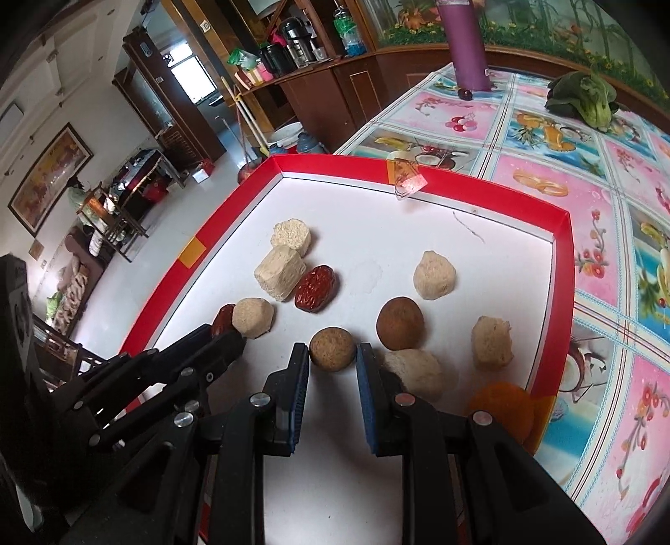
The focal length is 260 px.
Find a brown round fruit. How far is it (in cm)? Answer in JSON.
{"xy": [401, 328], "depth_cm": 11.2}
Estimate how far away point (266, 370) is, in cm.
14.2
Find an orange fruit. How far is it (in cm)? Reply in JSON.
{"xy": [506, 402], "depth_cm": 7.4}
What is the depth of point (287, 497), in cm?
9.9
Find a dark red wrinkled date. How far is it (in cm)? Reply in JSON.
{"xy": [315, 290], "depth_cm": 14.3}
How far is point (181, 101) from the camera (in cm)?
223.9
